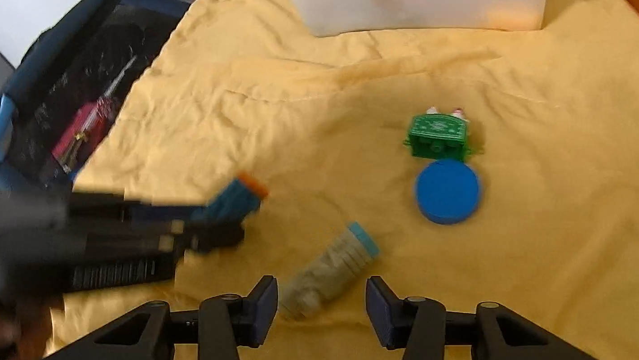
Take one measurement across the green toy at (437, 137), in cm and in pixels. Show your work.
True size ~ 3.1 cm
Opposite edges: (435, 160), (441, 112)
Size in the image = sqrt((441 - 435)**2 + (160 - 112)**2) = 48 px
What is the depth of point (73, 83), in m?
0.757
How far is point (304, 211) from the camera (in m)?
0.222
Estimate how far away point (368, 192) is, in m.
0.212
